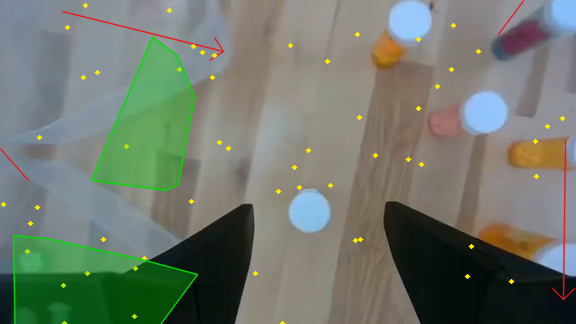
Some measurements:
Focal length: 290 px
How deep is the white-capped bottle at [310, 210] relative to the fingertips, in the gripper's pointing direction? 6.2 cm
